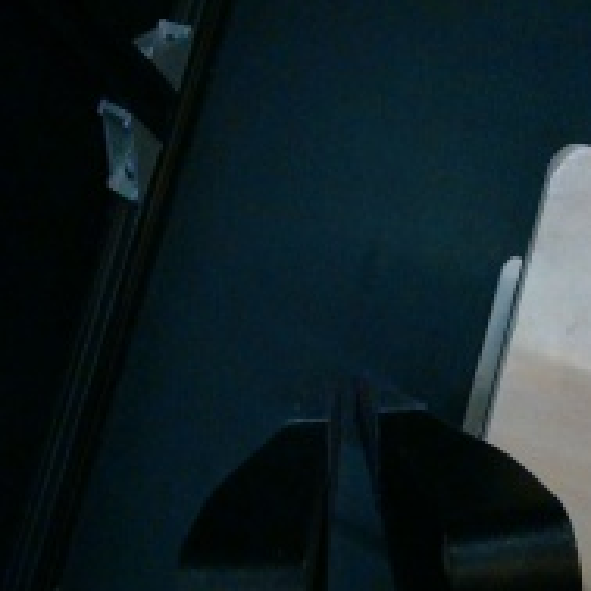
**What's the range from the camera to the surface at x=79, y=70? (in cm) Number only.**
22.2

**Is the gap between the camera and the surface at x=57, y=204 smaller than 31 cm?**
Yes

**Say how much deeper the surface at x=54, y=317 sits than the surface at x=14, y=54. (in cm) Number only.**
4.2

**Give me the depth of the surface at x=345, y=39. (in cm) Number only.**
24.9

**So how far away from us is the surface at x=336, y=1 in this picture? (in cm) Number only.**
25.3

